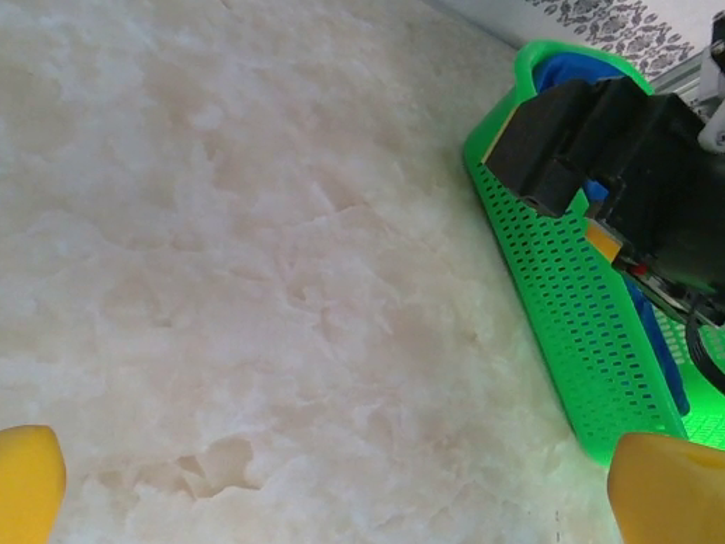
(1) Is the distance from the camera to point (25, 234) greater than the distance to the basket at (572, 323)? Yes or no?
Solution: No
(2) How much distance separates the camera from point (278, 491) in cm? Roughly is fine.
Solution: About 29 cm
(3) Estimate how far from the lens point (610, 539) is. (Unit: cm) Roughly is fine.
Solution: About 44 cm
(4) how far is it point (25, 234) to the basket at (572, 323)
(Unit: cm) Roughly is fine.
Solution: About 37 cm
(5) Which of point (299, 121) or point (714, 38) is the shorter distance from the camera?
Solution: Point (714, 38)
